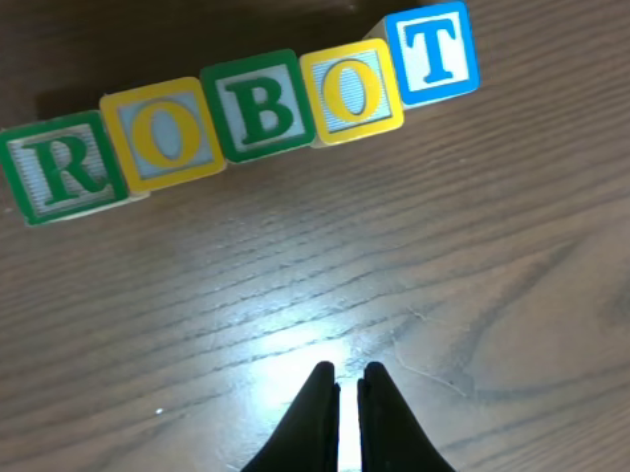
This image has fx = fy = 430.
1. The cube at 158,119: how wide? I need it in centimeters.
About 2.9 centimeters.
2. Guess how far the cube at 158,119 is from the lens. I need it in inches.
I'd estimate 5.0 inches.
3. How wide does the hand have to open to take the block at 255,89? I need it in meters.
Somewhere near 0.030 meters.
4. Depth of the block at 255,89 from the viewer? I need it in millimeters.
Roughly 133 millimeters from the viewpoint.
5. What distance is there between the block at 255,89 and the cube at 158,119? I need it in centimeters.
roughly 3.0 centimeters
